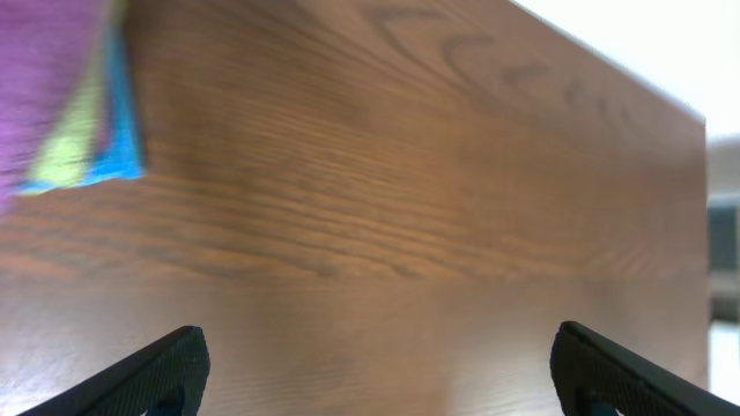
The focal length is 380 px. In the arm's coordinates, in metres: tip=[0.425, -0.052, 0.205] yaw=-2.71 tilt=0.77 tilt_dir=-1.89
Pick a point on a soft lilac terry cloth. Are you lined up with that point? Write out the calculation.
Soft lilac terry cloth: pixel (47, 28)
Going straight down, the gripper lands at: (211, 273)
Offset right in the image ≈ -0.100 m
Offset up in the image ≈ 0.153 m
Image right, in the arm's axes = (cos(yaw), sin(yaw)) = (cos(-2.71), sin(-2.71)) = (-0.908, -0.418)
Image up, in the arm's axes = (-sin(yaw), cos(yaw)) = (0.418, -0.908)
Move = offset right × image right + offset up × image up = -0.100 × (-0.908, -0.418) + 0.153 × (0.418, -0.908) = (0.155, -0.097) m
Target = tip + move = (0.425, -0.052) + (0.155, -0.097) = (0.580, -0.149) m
Length of the move = √(0.155² + (-0.097)²) = 0.183 m
Lined up (within 0.02 m)? 0.183 ≥ 0.02, so no
